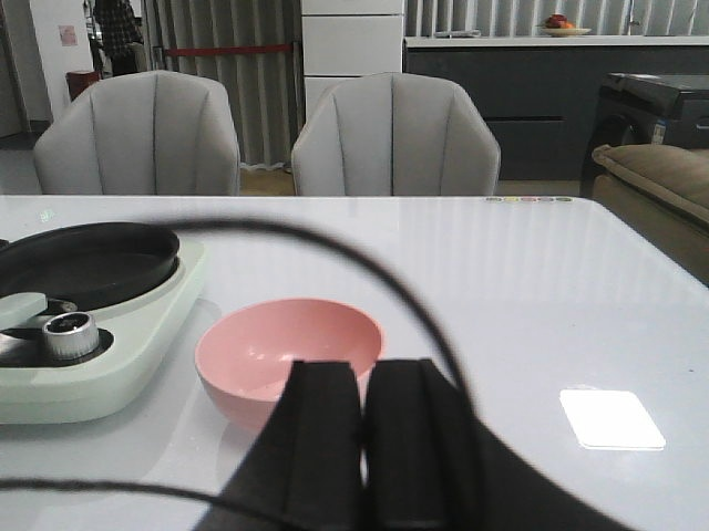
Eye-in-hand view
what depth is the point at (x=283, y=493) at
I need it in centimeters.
Roughly 7.4 centimeters
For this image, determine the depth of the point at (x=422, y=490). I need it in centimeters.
Roughly 7.9 centimeters
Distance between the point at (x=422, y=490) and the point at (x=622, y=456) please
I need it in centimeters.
Roughly 34.9 centimeters
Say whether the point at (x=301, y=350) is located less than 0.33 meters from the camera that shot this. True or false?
False
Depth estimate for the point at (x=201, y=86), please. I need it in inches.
Roughly 53.4 inches
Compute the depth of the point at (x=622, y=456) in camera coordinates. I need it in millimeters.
Roughly 367 millimeters
